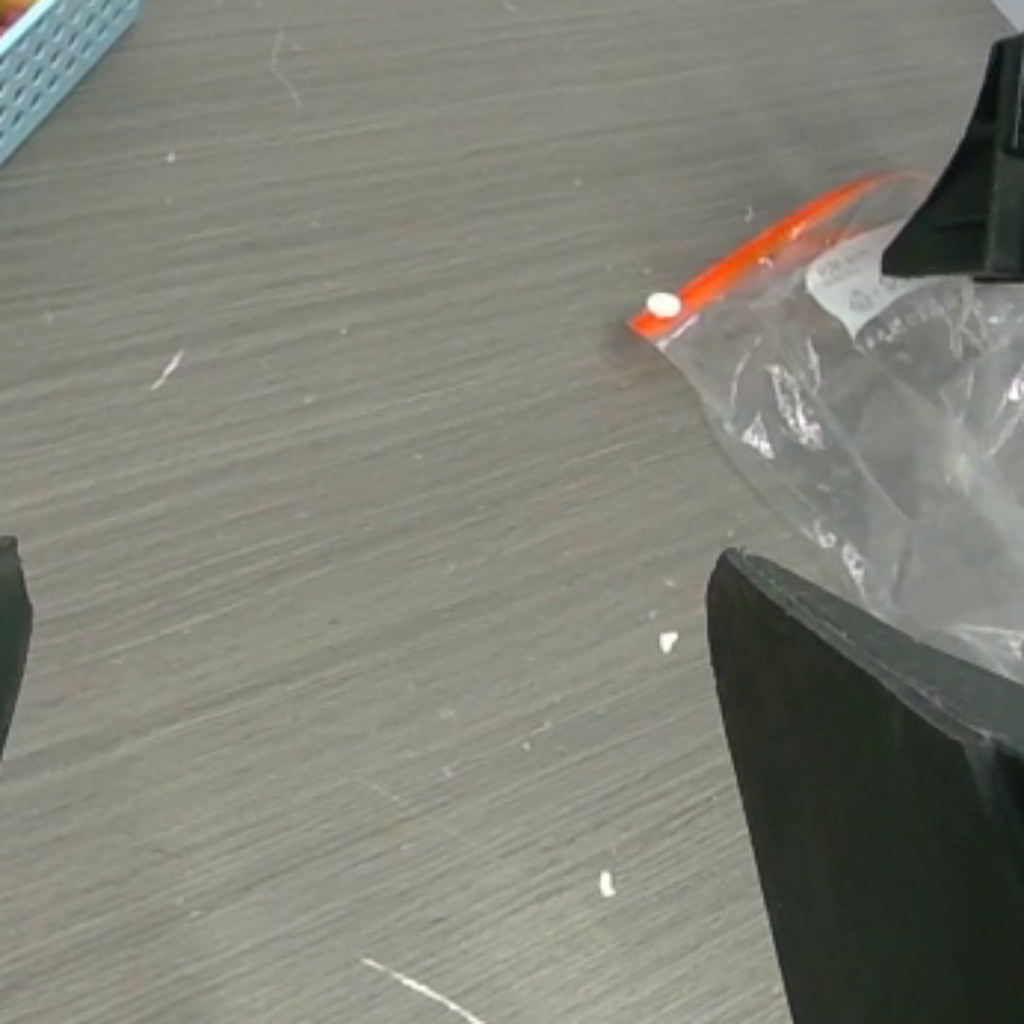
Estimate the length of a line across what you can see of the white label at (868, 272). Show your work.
Physical size ≈ 4.0 cm
Opposite edges: (844, 241), (892, 301)
Apparent size = √((892 - 844)² + (301 - 241)²) = 77 px
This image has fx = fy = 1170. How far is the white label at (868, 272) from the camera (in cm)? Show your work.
Distance from the camera = focal length × physical size / apparent size = 1170 × 4.0 / 77 = 60.8 cm
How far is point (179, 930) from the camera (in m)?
0.386
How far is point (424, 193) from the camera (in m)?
0.589
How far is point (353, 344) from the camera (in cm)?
52.9
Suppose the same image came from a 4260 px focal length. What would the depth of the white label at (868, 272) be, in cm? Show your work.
Distance from the camera = focal length × physical size / apparent size = 4260 × 4.0 / 77 = 221.3 cm
